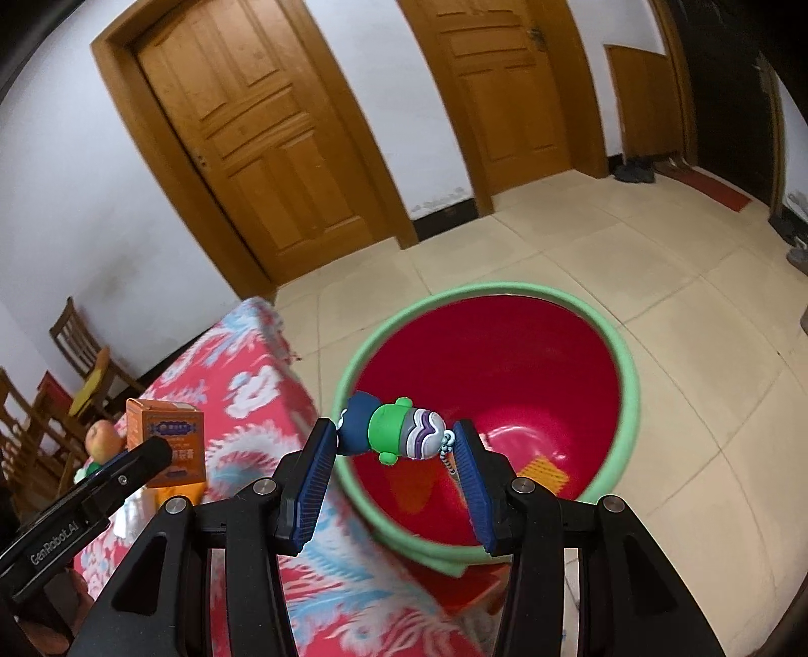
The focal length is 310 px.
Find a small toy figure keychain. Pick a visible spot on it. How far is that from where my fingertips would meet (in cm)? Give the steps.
Where the fingertips would meet: pixel (399, 432), depth ≈ 12.9 cm
Small toy figure keychain: pixel (397, 429), depth ≈ 11.6 cm
Ahead = object depth - fingertip depth = 11.6 - 12.9 = -1.3 cm
Right of the fingertips ≈ -0.1 cm
Down from the fingertips ≈ -0.5 cm
Straight-line distance = √(ahead² + right² + down²) = √((-1.3)² + (-0.1)² + (-0.5)²) = 1.4 cm
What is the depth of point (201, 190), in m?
1.256
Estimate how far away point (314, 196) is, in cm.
149.3
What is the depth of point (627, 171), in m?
1.282
